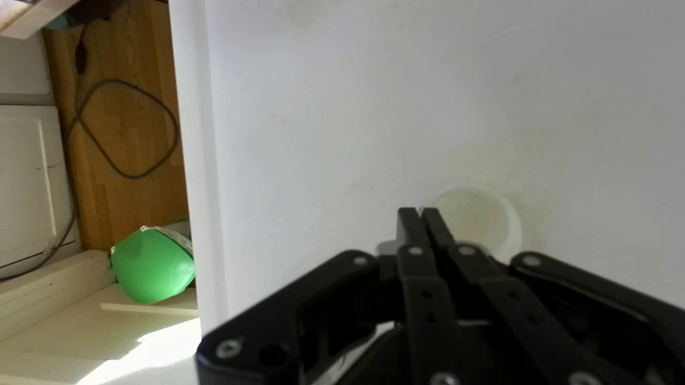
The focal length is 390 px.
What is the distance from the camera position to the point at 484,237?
192 mm

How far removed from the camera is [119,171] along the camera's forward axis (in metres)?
1.458

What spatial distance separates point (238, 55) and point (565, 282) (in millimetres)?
179

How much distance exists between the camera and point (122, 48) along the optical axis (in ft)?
4.385

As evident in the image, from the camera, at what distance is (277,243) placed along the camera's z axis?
22.4cm

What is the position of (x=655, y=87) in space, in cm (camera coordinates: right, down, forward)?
(13.1, -4.5, 16.6)

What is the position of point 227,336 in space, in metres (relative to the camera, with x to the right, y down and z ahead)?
(-0.027, 0.032, 0.089)

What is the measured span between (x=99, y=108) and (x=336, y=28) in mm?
1530

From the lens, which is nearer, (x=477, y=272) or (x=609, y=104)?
(x=477, y=272)

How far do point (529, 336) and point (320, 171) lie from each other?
0.143 metres

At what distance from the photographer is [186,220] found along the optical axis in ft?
4.366

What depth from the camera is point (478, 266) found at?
0.388ft

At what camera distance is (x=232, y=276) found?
0.237 metres

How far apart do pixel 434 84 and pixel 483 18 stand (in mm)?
35

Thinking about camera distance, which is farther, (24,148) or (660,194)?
(24,148)

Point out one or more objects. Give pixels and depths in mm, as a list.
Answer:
- white board [299,133]: 207 mm

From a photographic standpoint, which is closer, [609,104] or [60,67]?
[609,104]

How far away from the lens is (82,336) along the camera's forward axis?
117.3cm
